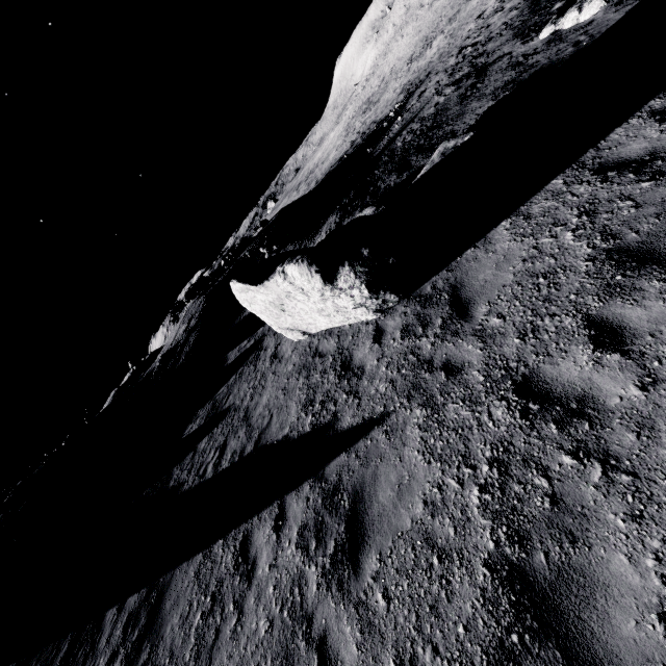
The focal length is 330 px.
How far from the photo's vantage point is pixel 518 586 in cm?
315

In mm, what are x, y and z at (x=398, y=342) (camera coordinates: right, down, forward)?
(1311, 199, 6715)

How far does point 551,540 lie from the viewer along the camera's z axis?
10.4ft

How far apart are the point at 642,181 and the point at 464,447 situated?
4.56 meters

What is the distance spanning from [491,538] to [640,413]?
1.94 meters

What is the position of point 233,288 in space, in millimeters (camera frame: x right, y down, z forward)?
(-2721, -1211, 9117)

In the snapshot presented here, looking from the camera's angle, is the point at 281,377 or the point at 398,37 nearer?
the point at 281,377

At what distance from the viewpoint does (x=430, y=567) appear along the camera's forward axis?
3.80m

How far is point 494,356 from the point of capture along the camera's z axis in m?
4.86

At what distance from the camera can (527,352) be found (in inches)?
178

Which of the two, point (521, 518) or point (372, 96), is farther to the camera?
point (372, 96)

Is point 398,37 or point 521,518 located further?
point 398,37

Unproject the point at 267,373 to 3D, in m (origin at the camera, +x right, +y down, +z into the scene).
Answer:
(-2.10, 1.30, 10.77)

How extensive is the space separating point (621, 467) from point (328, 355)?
20.2 feet

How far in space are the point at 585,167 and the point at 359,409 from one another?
5851mm

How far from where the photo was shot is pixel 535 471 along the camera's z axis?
3.61 meters

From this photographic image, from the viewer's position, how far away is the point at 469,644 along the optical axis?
3152mm

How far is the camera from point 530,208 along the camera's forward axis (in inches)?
244

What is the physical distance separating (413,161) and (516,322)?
11.0 m

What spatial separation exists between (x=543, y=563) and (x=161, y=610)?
784 cm

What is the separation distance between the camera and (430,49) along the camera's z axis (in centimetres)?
3319

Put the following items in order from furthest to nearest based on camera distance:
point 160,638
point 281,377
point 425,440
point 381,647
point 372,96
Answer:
1. point 372,96
2. point 281,377
3. point 160,638
4. point 425,440
5. point 381,647

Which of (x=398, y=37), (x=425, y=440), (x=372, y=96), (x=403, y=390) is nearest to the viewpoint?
(x=425, y=440)
